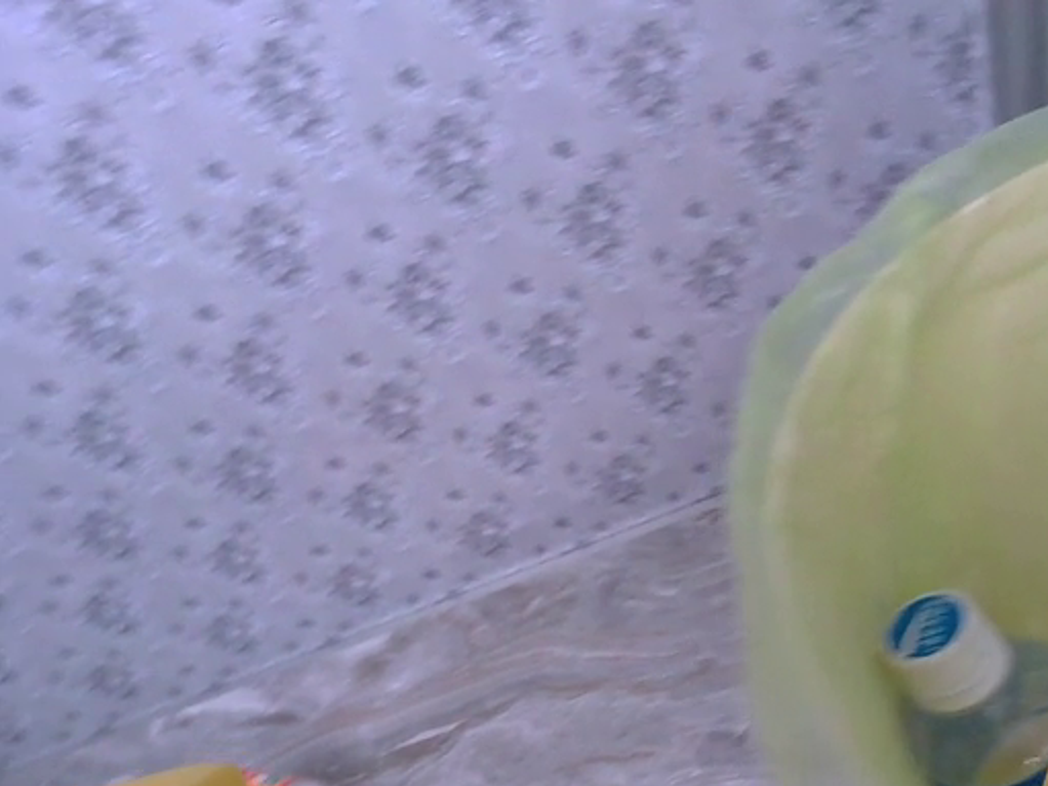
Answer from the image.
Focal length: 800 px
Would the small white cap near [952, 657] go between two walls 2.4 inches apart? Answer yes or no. Yes.
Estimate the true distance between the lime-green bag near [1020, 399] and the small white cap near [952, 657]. About 3.8 inches.
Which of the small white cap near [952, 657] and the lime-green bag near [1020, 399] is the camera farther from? The lime-green bag.
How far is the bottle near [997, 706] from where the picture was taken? About 9.1 inches.
